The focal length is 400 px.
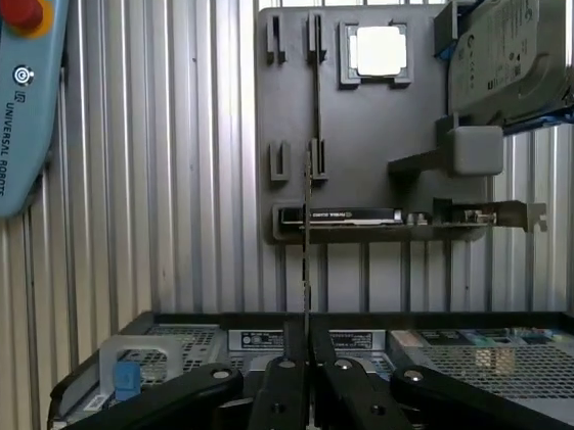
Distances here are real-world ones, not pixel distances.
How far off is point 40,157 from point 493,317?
0.427 metres

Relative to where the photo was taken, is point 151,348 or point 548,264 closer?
point 151,348

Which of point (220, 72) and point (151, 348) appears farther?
point (220, 72)

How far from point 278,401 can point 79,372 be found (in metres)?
0.198

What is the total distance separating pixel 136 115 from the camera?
370mm

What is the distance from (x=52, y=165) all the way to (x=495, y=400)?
15.60 inches

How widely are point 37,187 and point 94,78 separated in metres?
0.116

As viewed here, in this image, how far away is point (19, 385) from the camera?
372mm

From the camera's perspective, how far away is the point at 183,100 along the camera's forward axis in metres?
0.372

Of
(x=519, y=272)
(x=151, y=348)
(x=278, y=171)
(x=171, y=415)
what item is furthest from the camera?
(x=519, y=272)

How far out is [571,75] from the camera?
0.231m

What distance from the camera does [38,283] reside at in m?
0.370

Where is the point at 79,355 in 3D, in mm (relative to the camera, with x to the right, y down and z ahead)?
(-198, 135, 373)

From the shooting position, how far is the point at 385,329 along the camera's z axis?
368 millimetres

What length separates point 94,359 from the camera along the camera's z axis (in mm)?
252

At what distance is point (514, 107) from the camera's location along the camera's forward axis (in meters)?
0.278

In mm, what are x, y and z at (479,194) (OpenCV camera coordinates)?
(180, -19, 383)
